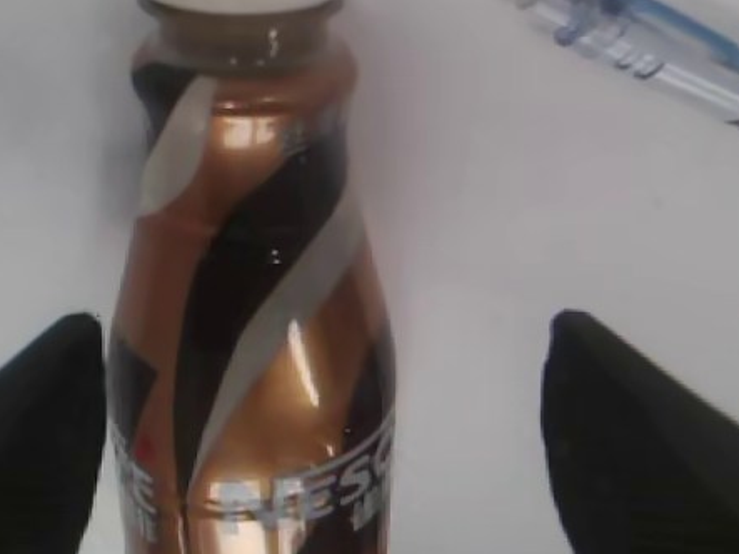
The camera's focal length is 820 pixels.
Input: The pen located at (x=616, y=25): offset from the fingertips, in the hand frame? [m]
Output: Right: 0.056 meters / up: 0.039 meters / forward: 0.057 meters
Input: Tell me the along-axis distance from the gripper's tips to the bottle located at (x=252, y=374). [m]
Output: 0.012 meters
Input: is the bottle left of the jaws
True or false?
Output: True
